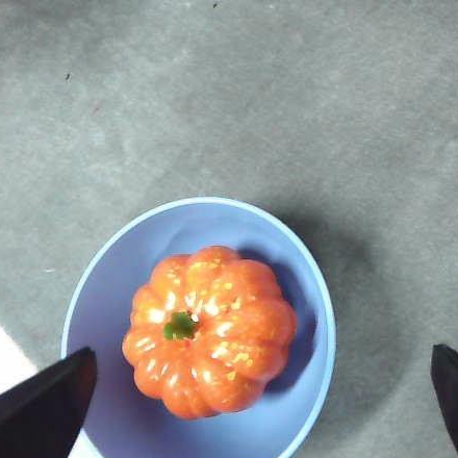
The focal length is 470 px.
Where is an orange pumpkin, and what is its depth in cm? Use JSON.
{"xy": [209, 335], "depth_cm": 20.8}
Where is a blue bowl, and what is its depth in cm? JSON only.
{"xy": [170, 457], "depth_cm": 22.5}
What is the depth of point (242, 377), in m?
0.206
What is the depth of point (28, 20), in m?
0.382
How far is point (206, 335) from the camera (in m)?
0.208
